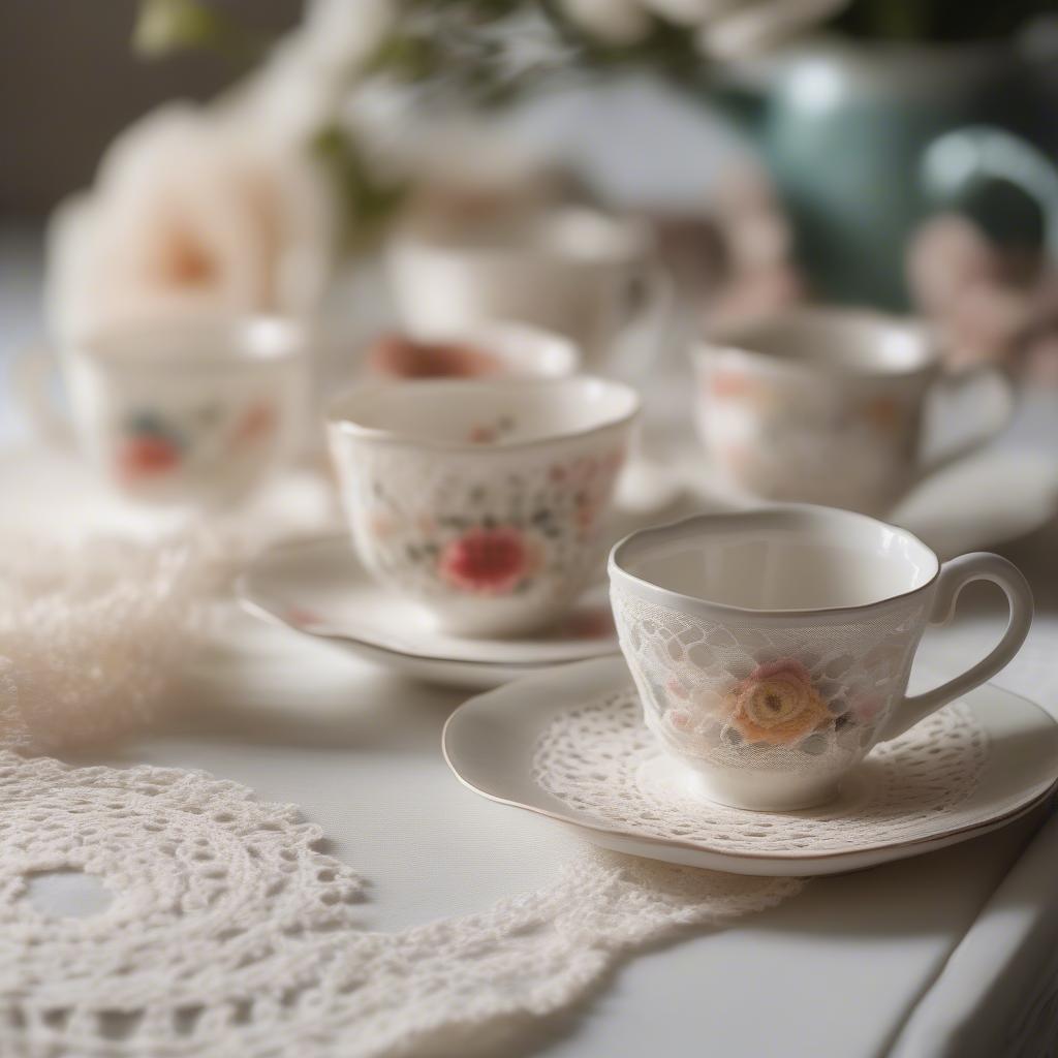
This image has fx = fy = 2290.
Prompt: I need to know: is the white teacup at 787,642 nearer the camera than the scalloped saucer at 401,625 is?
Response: yes

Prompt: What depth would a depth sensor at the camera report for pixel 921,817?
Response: I'd estimate 550 mm.

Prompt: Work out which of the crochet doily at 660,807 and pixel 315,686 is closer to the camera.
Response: the crochet doily at 660,807

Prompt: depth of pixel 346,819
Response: Pixel 346,819 sits about 579 mm away.

